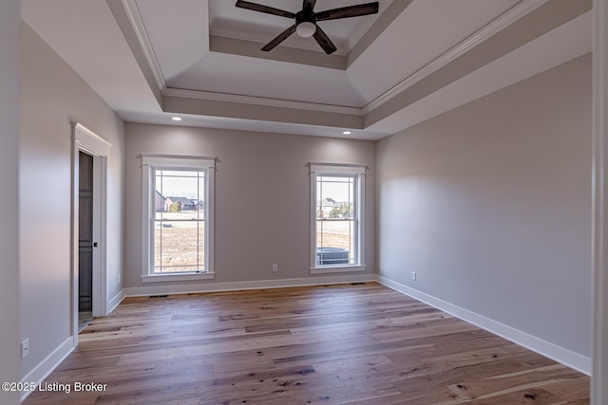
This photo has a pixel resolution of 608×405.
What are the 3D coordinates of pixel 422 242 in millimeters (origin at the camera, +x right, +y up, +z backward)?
(1762, -594, -4590)

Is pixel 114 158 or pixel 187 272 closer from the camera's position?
pixel 114 158

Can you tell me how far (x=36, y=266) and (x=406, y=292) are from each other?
15.1 ft

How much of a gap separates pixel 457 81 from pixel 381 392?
3002 millimetres

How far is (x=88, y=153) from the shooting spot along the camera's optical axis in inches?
135

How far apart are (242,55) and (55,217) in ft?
8.66

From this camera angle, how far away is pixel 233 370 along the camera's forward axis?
2.61 metres

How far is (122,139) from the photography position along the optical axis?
4480 mm

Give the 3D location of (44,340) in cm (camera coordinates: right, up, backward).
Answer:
(-211, -112, -250)

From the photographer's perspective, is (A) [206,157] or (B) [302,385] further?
(A) [206,157]

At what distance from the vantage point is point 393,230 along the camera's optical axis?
5301mm

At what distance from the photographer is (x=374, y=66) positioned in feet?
12.9

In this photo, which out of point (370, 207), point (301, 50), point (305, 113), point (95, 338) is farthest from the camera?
point (370, 207)

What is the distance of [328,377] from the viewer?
2.52 metres

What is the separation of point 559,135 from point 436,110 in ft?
4.92

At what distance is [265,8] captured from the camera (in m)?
2.67

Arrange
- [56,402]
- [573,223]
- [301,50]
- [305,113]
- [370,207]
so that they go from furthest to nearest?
1. [370,207]
2. [305,113]
3. [301,50]
4. [573,223]
5. [56,402]

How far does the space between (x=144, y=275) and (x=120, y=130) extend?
85.8 inches

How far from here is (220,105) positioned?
438 cm

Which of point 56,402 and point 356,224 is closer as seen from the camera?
point 56,402

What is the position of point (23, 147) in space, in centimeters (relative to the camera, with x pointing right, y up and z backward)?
(-201, 39, -220)

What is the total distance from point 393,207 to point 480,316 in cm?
217

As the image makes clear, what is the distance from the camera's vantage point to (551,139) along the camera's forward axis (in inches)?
114
